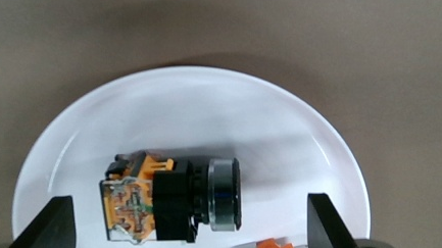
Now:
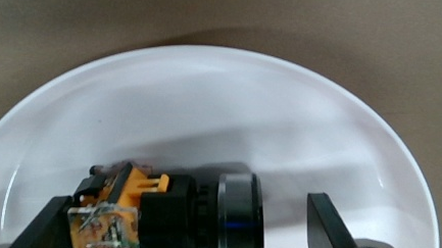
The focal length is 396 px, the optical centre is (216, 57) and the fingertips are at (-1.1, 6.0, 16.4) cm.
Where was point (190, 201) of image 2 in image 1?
[189, 177]
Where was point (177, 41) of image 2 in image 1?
[179, 63]
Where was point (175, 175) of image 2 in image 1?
[177, 159]
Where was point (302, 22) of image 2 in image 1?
[269, 48]
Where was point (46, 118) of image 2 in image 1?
[84, 119]
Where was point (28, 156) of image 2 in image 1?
[70, 146]
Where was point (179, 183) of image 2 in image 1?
[180, 164]
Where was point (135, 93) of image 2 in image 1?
[148, 100]
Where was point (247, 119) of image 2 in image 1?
[230, 119]
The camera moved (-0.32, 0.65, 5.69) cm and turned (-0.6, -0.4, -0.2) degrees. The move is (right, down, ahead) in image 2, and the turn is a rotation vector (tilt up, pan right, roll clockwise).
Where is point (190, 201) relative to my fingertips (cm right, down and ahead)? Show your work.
Match in image 1: (189, 177)
Lens distortion: small
Corrected for the turn = (189, 177) rotated by (0.6, 0.4, 0.2) degrees = (191, 172)
Parallax in y = 172 − 201 = -29 px
Pixels from centre = 172 − 57 = 115 px
Depth = (focal length × move down − pixels from centre × move ahead) ÷ parallax = (396 × 0.65 − 115 × 5.69) ÷ (-29) = (257.4 − 654.35) ÷ (-29) = -396.95 ÷ (-29) = 13.7 cm
Right of the camera = (x − centre x) × depth ÷ focal length = (190 − 216) × 13.7 ÷ 396 = -0.9 cm
Down from the camera = (y − centre y) × depth ÷ focal length = (201 − 57) × 13.7 ÷ 396 = 5.0 cm
From the fingertips = (right, down, depth) − fingertips = (-0.9, 5.0, 13.7) − (-1.1, 6.0, 16.4) = (0.2, -1.0, -2.7) cm
Between the fingers? maybe
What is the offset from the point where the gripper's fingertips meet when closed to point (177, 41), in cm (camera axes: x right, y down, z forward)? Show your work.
Match in image 1: (179, 63)
Lens distortion: small
Corrected for the turn = (179, 63) rotated by (0.6, 0.4, 0.2) degrees = (182, 59)
Parallax in y = 59 − 41 = 18 px
Pixels from centre = 59 − 57 = 2 px
Depth = (focal length × move down − pixels from centre × move ahead) ÷ parallax = (396 × 0.65 − 2 × 5.69) ÷ 18 = (257.4 − 11.38) ÷ 18 = 246.02 ÷ 18 = 13.7 cm
Right of the camera = (x − centre x) × depth ÷ focal length = (177 − 216) × 13.7 ÷ 396 = -1.3 cm
Down from the camera = (y − centre y) × depth ÷ focal length = (41 − 57) × 13.7 ÷ 396 = -0.6 cm
From the fingertips = (right, down, depth) − fingertips = (-1.3, -0.6, 13.7) − (-1.1, 6.0, 16.4) = (-0.2, -6.6, -2.7) cm
Between the fingers? no
